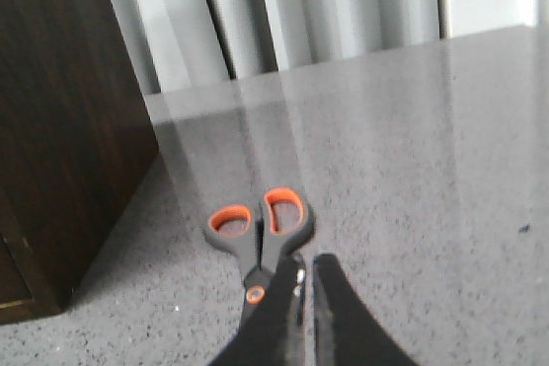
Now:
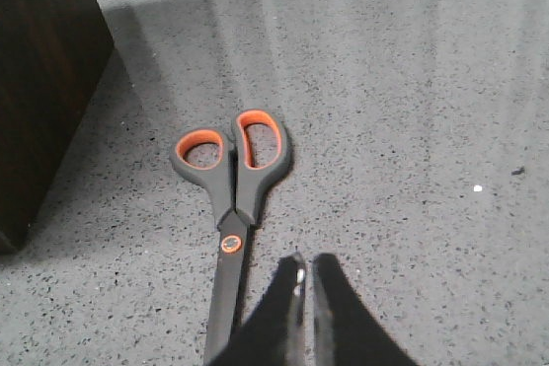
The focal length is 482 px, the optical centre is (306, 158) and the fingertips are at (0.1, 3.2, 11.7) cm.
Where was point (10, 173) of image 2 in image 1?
[64, 239]
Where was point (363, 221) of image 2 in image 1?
[380, 275]
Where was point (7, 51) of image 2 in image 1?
[73, 138]
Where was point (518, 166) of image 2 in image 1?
[524, 224]
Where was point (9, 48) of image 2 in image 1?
[75, 136]
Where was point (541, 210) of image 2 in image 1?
[548, 259]
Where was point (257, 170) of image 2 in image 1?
[281, 235]
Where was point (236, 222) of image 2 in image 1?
[261, 277]
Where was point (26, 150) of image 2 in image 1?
[78, 222]
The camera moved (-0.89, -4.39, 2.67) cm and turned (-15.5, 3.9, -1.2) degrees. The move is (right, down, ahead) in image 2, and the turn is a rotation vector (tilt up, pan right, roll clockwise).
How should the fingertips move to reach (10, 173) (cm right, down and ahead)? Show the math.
Same point in image 1: (64, 239)
Lens distortion: small
Corrected for the turn = (64, 239) rotated by (15.5, -3.9, 1.2) degrees = (23, 103)
Disparity in y = 103 - 173 = -70 px
Pixels from centre = 103 - 158 = -55 px
Depth = (focal length · move down - pixels from centre · move ahead) / disparity = (482 · (-4.39) - (-55) · 2.67) / (-70) = (-2115.98 - (-146.85)) / (-70) = -1969.13 / (-70) = 28.1 cm
Right of the camera ≈ -17.1 cm
Down from the camera ≈ 0.9 cm
Offset = (right, down, depth) - fingertips = (-17.1, 0.9, 28.1) - (0.1, 3.2, 11.7) = (-17.2, -2.3, 16.4) cm
Between the fingers? no
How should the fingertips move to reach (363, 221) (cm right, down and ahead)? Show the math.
Same point in image 1: (380, 275)
Lens distortion: small
Corrected for the turn = (380, 275) rotated by (15.5, -3.9, 1.2) degrees = (344, 143)
Disparity in y = 143 - 221 = -78 px
Pixels from centre = 143 - 158 = -15 px
Depth = (focal length · move down - pixels from centre · move ahead) / disparity = (482 · (-4.39) - (-15) · 2.67) / (-78) = (-2115.98 - (-40.05)) / (-78) = -2075.93 / (-78) = 26.6 cm
Right of the camera = (x - centre x) · depth / focal length = (363 - 306) · 26.6 / 482 = 3.1 cm
Down from the camera = (y - centre y) · depth / focal length = (221 - 158) · 26.6 / 482 = 3.5 cm
Offset = (right, down, depth) - fingertips = (3.1, 3.5, 26.6) - (0.1, 3.2, 11.7) = (3.0, 0.3, 14.9) cm
Between the fingers? no
